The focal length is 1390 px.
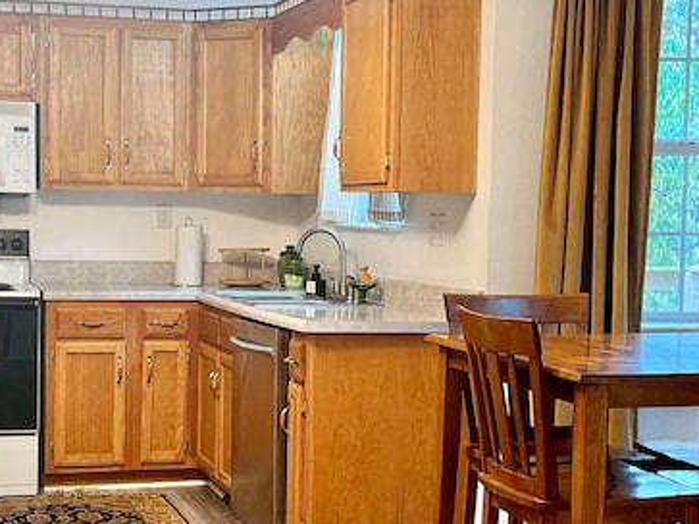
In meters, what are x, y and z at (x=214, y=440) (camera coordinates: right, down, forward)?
(-0.57, 0.76, 5.85)

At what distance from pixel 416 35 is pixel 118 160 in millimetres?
2147

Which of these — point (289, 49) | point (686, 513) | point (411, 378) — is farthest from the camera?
point (289, 49)

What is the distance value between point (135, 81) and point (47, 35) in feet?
1.48

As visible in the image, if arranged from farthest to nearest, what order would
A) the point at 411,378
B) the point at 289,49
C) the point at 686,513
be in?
1. the point at 289,49
2. the point at 411,378
3. the point at 686,513

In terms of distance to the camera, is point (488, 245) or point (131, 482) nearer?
point (488, 245)

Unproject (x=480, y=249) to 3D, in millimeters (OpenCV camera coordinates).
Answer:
(452, -42, 4834)

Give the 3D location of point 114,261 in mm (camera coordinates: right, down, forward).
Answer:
(-1157, -5, 6800)

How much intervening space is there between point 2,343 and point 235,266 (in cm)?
139

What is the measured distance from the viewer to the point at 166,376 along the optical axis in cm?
619

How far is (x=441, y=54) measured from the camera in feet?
15.7

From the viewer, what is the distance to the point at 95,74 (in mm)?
6392

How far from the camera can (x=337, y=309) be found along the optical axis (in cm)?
515

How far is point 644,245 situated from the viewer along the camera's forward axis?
4.74m

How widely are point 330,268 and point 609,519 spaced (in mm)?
3299

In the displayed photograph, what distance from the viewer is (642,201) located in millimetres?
4705

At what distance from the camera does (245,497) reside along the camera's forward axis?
520 centimetres

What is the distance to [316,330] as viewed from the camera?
177 inches

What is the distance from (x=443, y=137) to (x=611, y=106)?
57 centimetres

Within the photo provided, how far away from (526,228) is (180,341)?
2.00 metres

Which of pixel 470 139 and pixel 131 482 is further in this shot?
pixel 131 482

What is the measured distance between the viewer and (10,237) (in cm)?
650

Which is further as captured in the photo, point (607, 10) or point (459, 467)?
point (607, 10)
